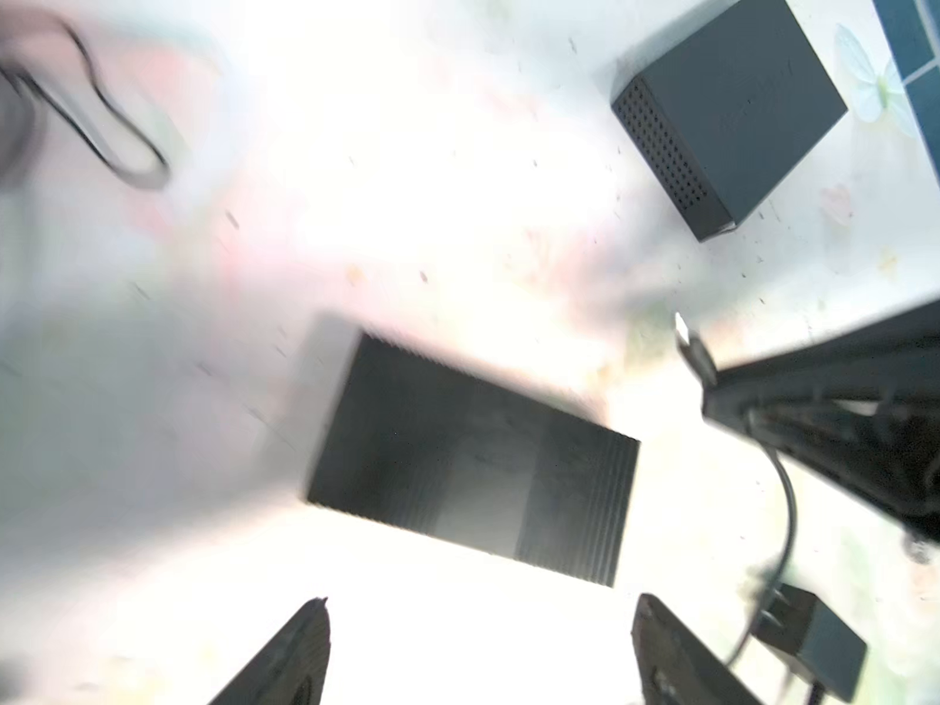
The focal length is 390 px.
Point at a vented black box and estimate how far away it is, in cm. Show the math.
Location: (729, 108)
Opposite edges: (684, 40), (782, 178)
Span in the image = √((782 - 684)² + (178 - 40)²) = 169 px
True span ≈ 10.0 cm
Depth = focal length × true span / span in the image = 390 × 10.0 / 169 = 23.1 cm
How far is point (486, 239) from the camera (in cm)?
21.0
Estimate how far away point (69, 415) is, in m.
0.149
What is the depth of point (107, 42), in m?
0.168
